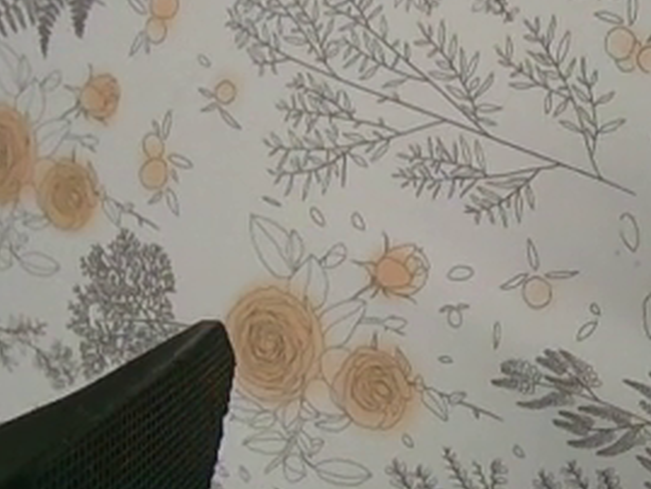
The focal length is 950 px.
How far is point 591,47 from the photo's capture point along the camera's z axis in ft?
0.878

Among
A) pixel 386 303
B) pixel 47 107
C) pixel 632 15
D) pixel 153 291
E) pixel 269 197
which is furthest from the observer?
pixel 47 107

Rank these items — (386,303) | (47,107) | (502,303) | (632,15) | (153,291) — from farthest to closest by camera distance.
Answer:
1. (47,107)
2. (153,291)
3. (386,303)
4. (502,303)
5. (632,15)

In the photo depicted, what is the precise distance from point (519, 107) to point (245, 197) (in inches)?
4.07

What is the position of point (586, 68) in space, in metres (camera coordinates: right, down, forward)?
(0.076, -0.051, 0.268)

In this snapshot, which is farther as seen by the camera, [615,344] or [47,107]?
[47,107]

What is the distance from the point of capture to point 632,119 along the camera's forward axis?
262 millimetres

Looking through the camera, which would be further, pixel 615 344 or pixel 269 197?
pixel 269 197

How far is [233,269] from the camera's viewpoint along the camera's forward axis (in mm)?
338

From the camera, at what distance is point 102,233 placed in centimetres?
37.0

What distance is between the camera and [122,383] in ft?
0.393

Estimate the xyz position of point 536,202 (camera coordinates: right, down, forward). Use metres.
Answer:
(0.063, -0.013, 0.278)

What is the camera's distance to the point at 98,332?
1.220 ft

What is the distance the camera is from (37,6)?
1.264 feet

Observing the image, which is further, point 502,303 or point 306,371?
point 306,371

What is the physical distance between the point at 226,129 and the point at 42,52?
93 mm

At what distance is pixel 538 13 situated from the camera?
10.87 inches

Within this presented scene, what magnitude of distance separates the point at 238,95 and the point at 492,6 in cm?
9.7

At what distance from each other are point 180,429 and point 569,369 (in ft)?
0.560

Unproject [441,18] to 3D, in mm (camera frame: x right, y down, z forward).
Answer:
(36, -71, 293)

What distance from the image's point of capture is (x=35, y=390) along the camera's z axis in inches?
15.35

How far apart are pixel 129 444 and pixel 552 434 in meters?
0.190
